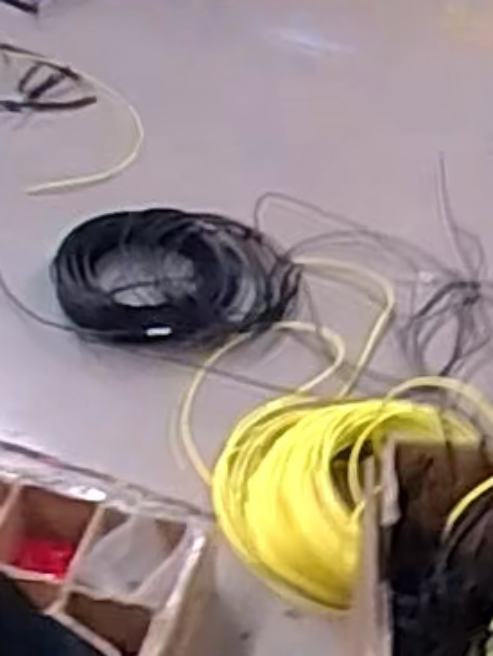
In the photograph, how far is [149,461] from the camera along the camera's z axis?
118.4 cm

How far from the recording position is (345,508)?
1.016m

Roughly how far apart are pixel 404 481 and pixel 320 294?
1.439 feet

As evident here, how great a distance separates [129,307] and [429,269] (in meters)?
0.358

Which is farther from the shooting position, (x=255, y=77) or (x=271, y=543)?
(x=255, y=77)

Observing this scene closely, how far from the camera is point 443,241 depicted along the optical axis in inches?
55.82

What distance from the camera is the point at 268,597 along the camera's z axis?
3.415 feet

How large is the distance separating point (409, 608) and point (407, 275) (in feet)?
1.916

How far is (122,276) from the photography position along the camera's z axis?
1281mm

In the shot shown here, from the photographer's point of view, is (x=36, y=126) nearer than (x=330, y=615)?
No

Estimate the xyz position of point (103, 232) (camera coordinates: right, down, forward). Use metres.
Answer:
(-0.161, -0.109, 1.319)

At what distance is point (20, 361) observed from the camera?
125.3 centimetres

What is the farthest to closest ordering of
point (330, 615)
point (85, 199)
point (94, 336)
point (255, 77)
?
point (255, 77)
point (85, 199)
point (94, 336)
point (330, 615)

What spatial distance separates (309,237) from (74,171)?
312 mm

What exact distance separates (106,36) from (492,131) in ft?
1.840

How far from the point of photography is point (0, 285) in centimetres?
127.6

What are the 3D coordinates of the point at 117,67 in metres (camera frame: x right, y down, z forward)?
(-0.176, -0.359, 1.600)

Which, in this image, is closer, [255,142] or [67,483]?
[67,483]

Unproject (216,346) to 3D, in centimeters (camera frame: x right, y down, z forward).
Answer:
(-3.1, 2.0, 121.3)

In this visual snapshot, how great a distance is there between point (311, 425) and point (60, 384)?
0.942 ft

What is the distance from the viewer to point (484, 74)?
1.676 meters

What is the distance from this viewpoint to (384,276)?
1.316 metres

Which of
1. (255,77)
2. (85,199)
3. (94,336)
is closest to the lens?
(94,336)
